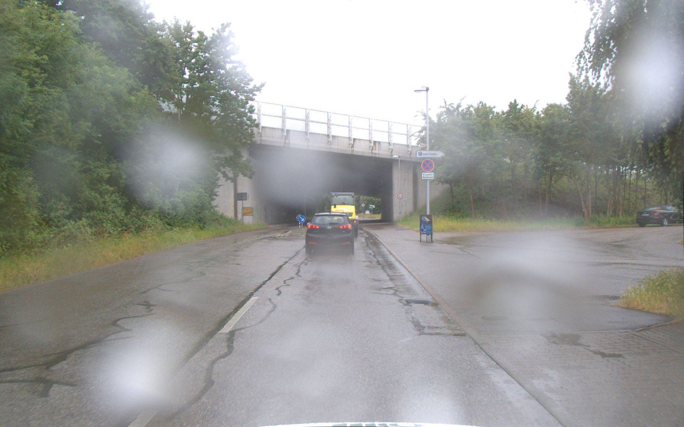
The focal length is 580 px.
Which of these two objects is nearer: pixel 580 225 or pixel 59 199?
pixel 59 199

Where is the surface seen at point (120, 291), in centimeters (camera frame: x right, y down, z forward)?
(-416, 143, 1053)

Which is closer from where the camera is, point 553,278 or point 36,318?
point 36,318

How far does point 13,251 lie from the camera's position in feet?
43.0

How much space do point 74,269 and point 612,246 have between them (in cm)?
2013

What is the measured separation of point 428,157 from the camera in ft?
90.7

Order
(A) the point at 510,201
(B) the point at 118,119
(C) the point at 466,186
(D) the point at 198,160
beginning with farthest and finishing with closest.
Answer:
(A) the point at 510,201 > (C) the point at 466,186 > (D) the point at 198,160 > (B) the point at 118,119

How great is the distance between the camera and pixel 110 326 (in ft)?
24.2

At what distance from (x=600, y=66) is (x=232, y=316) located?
7.81 meters

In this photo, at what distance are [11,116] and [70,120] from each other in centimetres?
518

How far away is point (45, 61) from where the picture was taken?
17.3 metres

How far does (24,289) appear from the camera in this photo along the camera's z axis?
10990 mm

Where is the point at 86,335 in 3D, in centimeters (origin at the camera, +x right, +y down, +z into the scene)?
(-308, 140, 676)

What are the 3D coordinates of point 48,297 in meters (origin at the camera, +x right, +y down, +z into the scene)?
(-5.16, 1.44, 9.91)

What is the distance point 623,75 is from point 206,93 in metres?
32.1

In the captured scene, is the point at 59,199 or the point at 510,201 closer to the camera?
the point at 59,199

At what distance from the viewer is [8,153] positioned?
52.7 ft

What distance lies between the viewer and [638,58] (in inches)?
376

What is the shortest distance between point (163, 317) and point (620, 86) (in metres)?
8.02

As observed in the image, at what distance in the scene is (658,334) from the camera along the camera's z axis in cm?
696

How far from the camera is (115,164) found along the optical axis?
70.0 ft

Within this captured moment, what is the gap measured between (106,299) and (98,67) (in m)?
14.3

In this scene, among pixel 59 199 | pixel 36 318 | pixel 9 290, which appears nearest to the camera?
pixel 36 318
